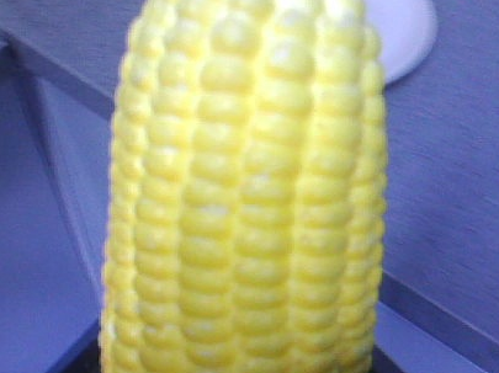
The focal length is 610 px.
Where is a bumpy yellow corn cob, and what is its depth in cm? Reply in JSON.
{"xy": [244, 250], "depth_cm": 8.7}
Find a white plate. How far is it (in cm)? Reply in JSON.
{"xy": [401, 10], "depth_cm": 58.4}
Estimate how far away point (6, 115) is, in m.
0.627
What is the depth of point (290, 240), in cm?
8.8
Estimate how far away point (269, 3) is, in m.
0.084
